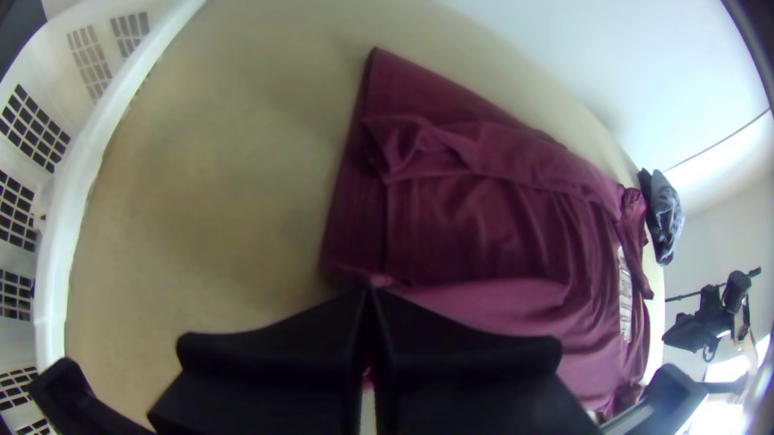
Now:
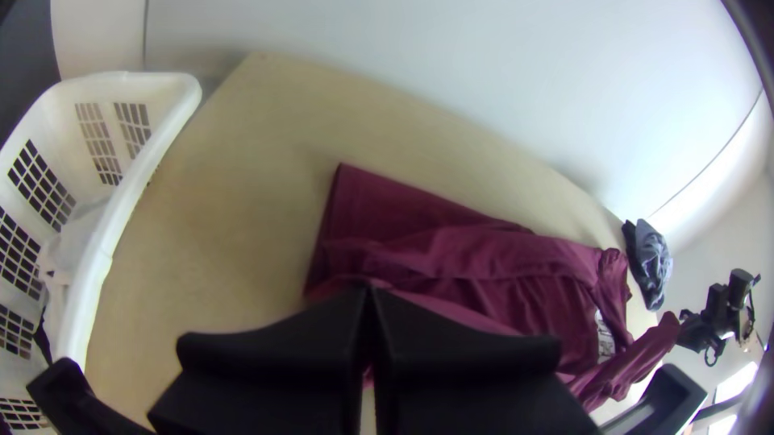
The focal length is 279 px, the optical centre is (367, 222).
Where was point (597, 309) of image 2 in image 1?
[619, 245]
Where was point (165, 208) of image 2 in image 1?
[169, 95]
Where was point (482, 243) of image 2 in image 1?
[525, 146]
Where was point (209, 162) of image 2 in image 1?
[222, 46]
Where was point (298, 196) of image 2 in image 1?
[327, 77]
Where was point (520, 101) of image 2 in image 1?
[548, 27]
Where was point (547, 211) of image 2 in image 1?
[575, 136]
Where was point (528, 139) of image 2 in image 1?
[553, 67]
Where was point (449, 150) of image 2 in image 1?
[482, 56]
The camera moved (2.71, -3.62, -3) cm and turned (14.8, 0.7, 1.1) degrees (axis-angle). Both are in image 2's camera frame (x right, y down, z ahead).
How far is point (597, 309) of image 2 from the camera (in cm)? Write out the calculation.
In image 1: (619, 245)
Lens distortion: too large to triangulate
Depth by eye ≈ 33.5 cm
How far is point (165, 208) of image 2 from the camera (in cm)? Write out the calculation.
In image 1: (169, 95)
Lens distortion: too large to triangulate
Depth by eye ≈ 19.4 cm
